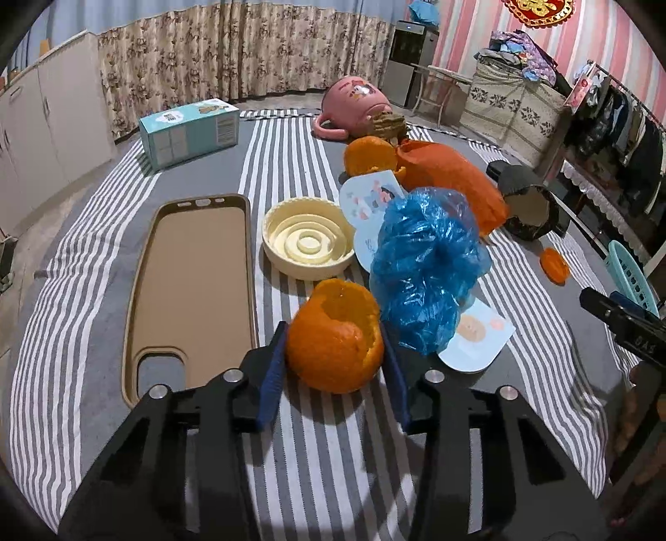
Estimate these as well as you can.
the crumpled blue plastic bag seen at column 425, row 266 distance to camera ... 0.123 meters.
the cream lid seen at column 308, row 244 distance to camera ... 0.164 meters.
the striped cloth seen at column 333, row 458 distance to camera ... 0.090 meters.
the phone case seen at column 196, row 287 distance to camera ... 0.133 meters.
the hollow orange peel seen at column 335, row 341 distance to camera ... 0.093 meters.
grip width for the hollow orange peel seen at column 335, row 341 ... 0.039 meters.
